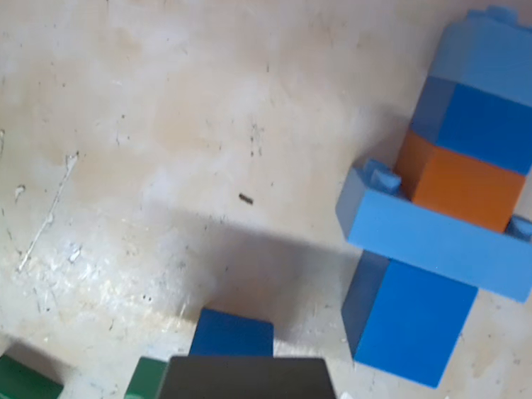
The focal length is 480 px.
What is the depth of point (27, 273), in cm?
20.9
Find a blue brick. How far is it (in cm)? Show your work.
Position in the image: (406, 308)
Edge pixels: (385, 370), (420, 269)
Apparent span = √((420 − 385)² + (370 − 269)²) = 107 px
Real span ≈ 3.7 cm
Distance = focal length × real span ÷ apparent span = 480 × 3.7 ÷ 107 = 16.6 cm
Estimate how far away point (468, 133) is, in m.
0.15
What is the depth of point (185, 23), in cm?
18.3
